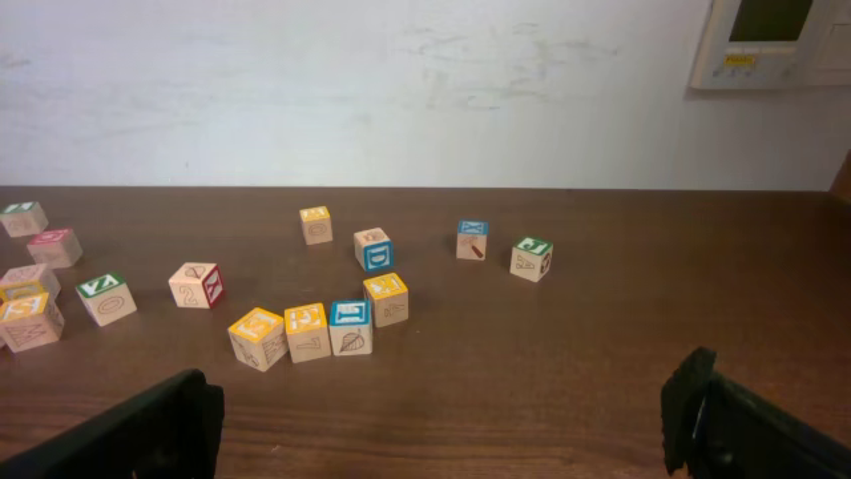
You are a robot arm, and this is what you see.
(1) Tap the cube located at 386,290 on its left side, camera view. Does the cube located at 386,290 end up closer or farther, relative to the block located at 258,339?
Solution: farther
(2) Suppose the picture is shown in a mirror. Does the block located at 258,339 then appear on the left?
Solution: no
